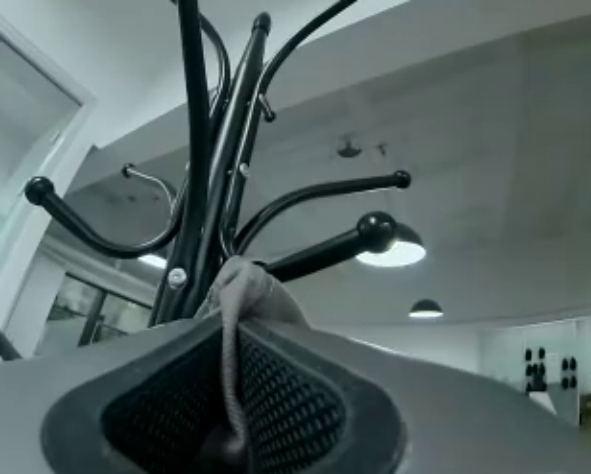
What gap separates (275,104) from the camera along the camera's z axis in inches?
39.31

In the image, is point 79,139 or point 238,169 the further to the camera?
point 79,139

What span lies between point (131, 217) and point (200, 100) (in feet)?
15.263

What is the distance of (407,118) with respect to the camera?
234.5 centimetres

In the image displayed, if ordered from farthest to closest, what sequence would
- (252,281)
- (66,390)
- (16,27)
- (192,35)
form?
1. (16,27)
2. (192,35)
3. (252,281)
4. (66,390)

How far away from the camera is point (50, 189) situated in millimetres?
153

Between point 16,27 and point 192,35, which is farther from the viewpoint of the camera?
point 16,27

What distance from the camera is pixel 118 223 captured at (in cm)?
408.4

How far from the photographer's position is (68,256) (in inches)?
145.19

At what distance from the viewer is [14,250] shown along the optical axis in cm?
92.6

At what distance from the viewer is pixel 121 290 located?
15.155 feet

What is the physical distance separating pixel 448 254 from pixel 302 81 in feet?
13.265

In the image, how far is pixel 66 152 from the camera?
1.149m

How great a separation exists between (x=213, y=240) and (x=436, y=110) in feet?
8.611

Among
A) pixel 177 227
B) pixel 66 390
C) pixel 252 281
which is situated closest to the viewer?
pixel 66 390

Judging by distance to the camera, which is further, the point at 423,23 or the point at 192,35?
the point at 423,23

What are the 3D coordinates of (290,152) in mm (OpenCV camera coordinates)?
(-31, -824, 2785)

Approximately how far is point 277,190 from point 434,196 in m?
1.805

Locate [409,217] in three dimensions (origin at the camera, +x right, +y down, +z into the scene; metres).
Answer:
(1.418, -0.206, 3.620)

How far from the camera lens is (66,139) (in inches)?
45.01

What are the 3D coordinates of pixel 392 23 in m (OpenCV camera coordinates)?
(0.308, -0.586, 0.693)

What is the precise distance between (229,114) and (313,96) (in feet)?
2.685

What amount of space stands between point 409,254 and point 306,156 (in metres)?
1.336
